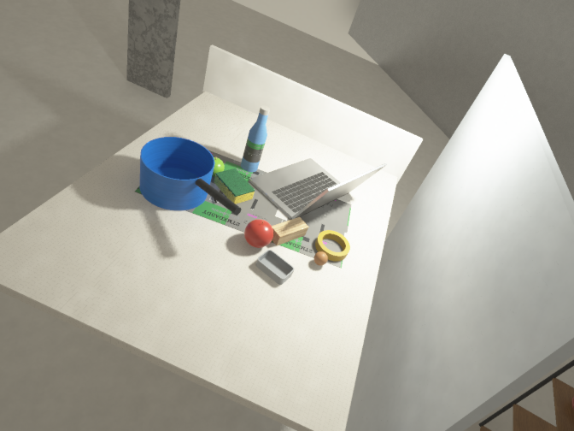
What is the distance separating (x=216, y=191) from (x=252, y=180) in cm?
28.5

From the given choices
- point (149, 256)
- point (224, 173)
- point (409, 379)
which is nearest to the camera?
point (409, 379)

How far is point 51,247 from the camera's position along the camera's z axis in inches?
37.98

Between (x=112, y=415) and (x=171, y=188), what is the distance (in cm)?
91.8

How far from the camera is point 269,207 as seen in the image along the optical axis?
4.212 feet

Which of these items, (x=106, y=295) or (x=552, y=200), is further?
(x=106, y=295)

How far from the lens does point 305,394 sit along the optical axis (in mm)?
870

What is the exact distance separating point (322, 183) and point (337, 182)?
69 millimetres

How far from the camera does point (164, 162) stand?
1261 millimetres

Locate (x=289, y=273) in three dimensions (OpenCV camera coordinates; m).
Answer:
(0.006, 0.157, 1.104)

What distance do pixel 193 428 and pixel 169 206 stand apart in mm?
885

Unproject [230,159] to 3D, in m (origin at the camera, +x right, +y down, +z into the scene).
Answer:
(-0.196, -0.194, 1.410)

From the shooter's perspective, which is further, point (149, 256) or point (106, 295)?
point (149, 256)

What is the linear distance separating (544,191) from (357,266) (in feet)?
1.990

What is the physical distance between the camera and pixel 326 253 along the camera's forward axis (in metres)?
1.176

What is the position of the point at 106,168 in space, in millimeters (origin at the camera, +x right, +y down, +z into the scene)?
(-528, -139, 1208)

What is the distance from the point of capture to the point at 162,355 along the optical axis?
0.850 meters

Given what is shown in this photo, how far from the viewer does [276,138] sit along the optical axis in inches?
62.88

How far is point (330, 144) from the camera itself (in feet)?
5.465

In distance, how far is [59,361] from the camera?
61.14 inches

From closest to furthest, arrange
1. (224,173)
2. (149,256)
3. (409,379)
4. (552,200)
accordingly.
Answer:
(552,200)
(409,379)
(149,256)
(224,173)

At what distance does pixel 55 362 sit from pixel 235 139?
41.92 inches
